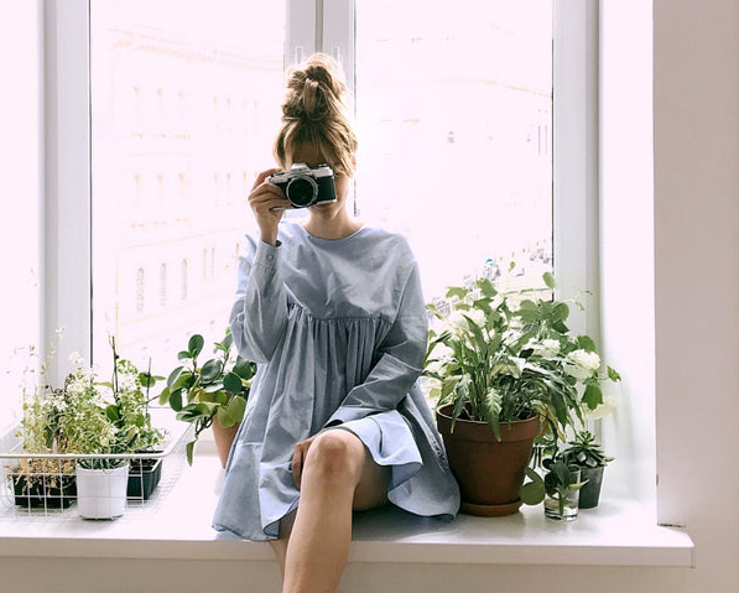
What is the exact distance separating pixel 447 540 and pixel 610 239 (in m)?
0.66

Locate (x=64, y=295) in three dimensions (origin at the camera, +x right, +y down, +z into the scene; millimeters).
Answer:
(-619, -2, 1994)

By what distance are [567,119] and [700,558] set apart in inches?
33.6

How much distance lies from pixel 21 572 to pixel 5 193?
0.68 metres

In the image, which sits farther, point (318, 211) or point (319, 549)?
point (318, 211)

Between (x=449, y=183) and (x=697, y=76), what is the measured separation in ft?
1.79

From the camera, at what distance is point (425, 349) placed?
178 centimetres

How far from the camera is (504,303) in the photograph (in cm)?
178

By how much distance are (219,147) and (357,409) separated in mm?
659

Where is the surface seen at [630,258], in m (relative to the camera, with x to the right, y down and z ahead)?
(0.46, -0.07, 1.76)

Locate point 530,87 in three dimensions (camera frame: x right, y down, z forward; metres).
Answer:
(0.32, -0.42, 1.99)

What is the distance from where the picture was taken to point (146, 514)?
170 cm

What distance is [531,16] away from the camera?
6.49 feet

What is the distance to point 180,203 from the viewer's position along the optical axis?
6.60 feet

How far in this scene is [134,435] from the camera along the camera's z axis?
5.79 ft

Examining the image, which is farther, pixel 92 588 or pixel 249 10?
pixel 249 10

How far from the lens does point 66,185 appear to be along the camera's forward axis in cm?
198

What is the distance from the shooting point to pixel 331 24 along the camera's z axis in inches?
77.1

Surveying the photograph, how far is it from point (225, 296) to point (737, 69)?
1.04 meters

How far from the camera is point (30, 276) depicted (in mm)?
1920
